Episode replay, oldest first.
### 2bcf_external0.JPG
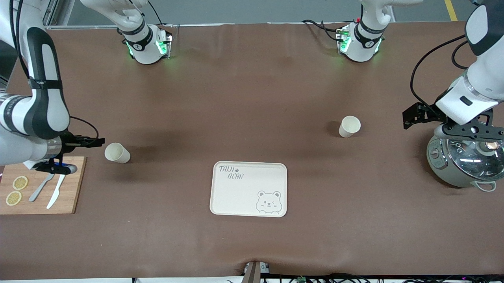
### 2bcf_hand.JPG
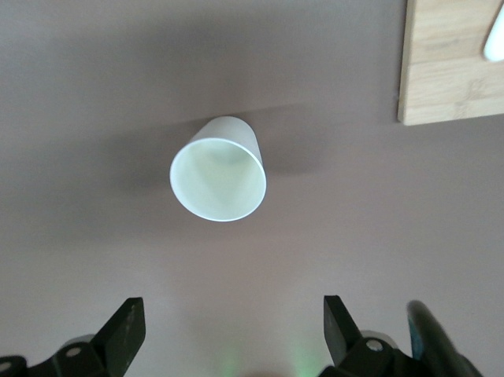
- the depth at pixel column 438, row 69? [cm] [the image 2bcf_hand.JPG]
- 25 centimetres
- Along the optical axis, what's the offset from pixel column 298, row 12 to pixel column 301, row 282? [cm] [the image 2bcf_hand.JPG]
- 17 centimetres
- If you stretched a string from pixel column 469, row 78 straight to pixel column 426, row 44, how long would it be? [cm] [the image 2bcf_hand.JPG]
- 5 centimetres
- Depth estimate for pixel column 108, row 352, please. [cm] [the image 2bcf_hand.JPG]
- 11 centimetres
